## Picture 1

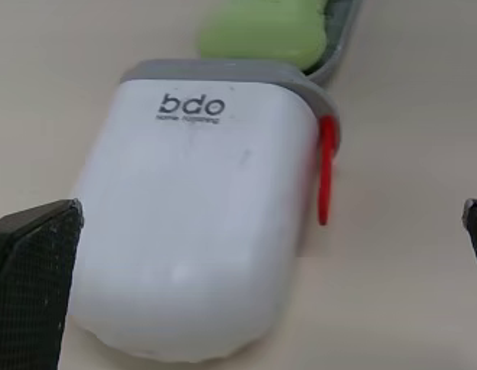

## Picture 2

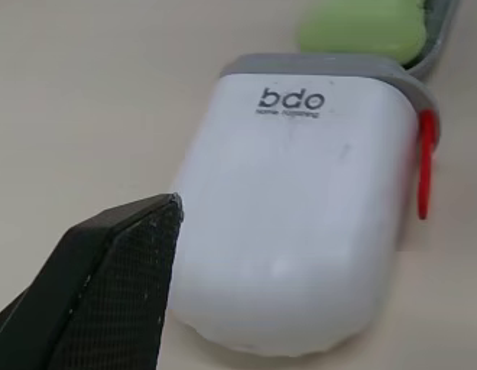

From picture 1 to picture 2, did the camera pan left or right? left
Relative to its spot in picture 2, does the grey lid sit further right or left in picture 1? left
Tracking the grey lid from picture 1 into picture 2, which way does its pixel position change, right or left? right
